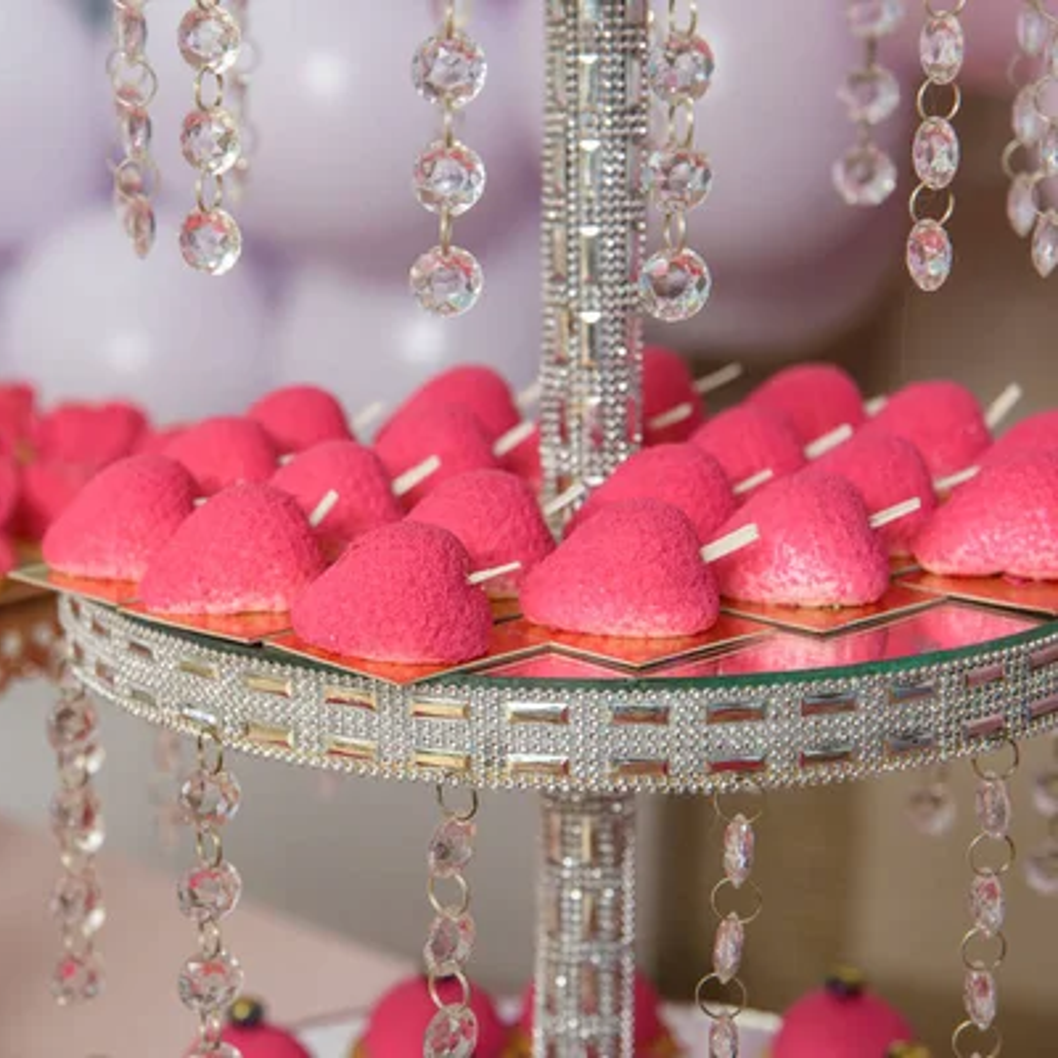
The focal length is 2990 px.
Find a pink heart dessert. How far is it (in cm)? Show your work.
Position in the image: (625, 577)
Endpoints: (519, 588), (710, 567)
Size in pixels = sqrt((710 - 519)^2 + (588 - 567)^2) = 192 px
Physical size ≈ 4.8 cm
Distance from the camera = focal length * physical size / size in pixels = 2990 * 4.8 / 192 = 74.8 cm
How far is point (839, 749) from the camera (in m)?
0.721
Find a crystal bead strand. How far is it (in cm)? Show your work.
Position in the image: (78, 845)
Endpoints: (75, 678), (80, 1001)
Size in pixels = sqrt((80 - 75)^2 + (1001 - 678)^2) = 323 px
Physical size ≈ 9.0 cm
Distance from the camera = focal length * physical size / size in pixels = 2990 * 9.0 / 323 = 83.3 cm
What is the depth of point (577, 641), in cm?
74.8
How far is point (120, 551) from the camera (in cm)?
80.0
